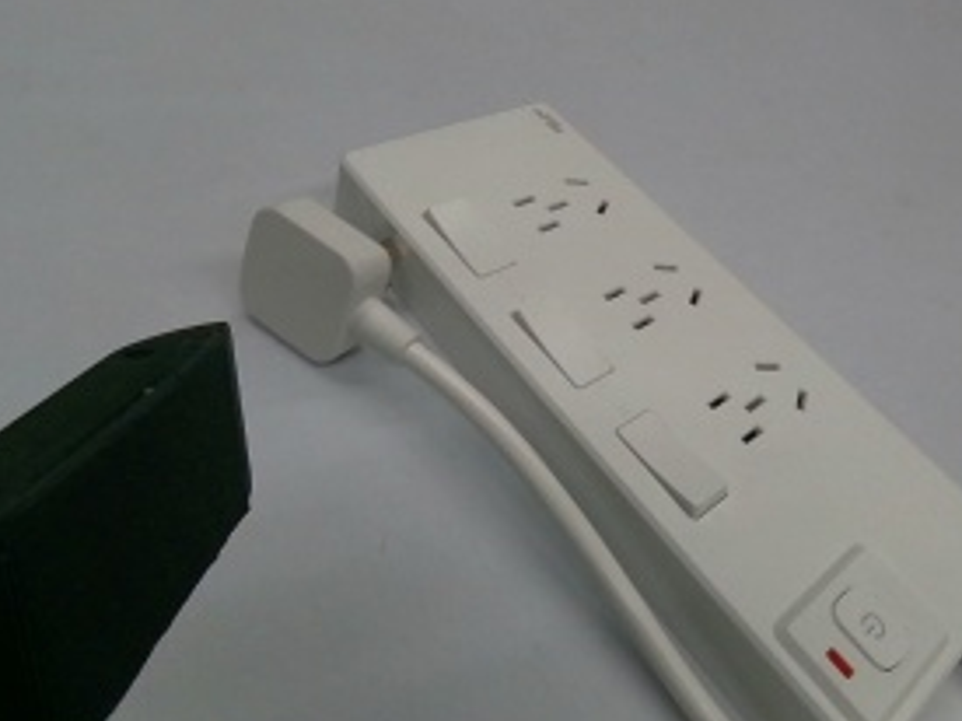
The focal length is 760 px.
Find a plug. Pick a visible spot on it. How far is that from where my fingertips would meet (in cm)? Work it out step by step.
Where the fingertips would meet: at (627, 357), depth: about 11.2 cm
Plug: at (316, 267), depth: about 19.6 cm
Ahead = object depth - fingertip depth = 19.6 - 11.2 = 8.4 cm
Right of the fingertips: about -7.3 cm
Down from the fingertips: about -2.2 cm
Straight-line distance = sqrt(ahead^2 + right^2 + down^2) = sqrt(8.4^2 + (-7.3)^2 + (-2.2)^2) = 11.3 cm
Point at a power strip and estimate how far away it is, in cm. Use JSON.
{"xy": [820, 561], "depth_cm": 18.4}
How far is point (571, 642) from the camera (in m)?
0.181
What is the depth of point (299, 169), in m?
0.259
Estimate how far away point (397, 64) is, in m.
0.312
